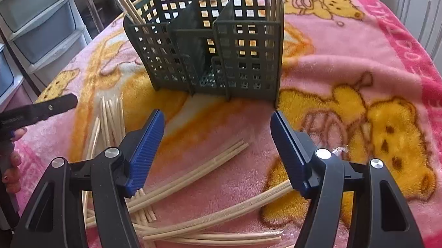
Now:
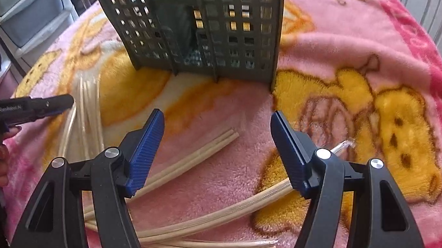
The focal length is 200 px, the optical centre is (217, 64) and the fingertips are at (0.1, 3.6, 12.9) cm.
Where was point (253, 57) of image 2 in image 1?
[259, 79]
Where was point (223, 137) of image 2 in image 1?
[235, 147]
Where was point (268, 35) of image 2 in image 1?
[272, 61]
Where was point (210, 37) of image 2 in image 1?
[224, 63]
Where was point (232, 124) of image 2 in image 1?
[243, 136]
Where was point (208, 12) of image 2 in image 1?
[221, 43]
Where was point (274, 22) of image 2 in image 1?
[276, 50]
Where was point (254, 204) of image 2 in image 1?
[262, 201]
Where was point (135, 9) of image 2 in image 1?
[157, 38]
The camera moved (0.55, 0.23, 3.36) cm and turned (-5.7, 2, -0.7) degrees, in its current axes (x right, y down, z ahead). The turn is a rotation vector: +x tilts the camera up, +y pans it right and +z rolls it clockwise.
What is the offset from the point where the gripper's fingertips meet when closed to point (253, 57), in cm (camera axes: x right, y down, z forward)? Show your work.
In image 1: (259, 79)
Lens distortion: small
Without the rotation = (259, 79) rotated by (5.7, -2, 0.7) degrees = (252, 60)
Parallax in y = 60 − 57 = 3 px, too small to triangulate
Estimated depth ≈ 17.6 cm
Right of the camera = (x − centre x) × depth / focal length = (253 − 217) × 17.6 / 200 = 3.2 cm
Down from the camera = (y − centre y) × depth / focal length = (57 − 64) × 17.6 / 200 = -0.6 cm
Offset = (right, down, depth) − fingertips = (3.2, -0.6, 17.6) − (0.1, 3.6, 12.9) = (3.1, -4.2, 4.7) cm
If I closed now, would that point be between the fingertips? no
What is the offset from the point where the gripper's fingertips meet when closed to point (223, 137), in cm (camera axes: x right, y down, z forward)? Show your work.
In image 1: (235, 147)
Lens distortion: too large to triangulate
Estimated depth ≈ 16.1 cm
Right of the camera ≈ 0.6 cm
Down from the camera ≈ 6.3 cm
Offset = (right, down, depth) − fingertips = (0.6, 6.3, 16.1) − (0.1, 3.6, 12.9) = (0.5, 2.7, 3.2) cm
If I closed now, would that point be between the fingertips? no
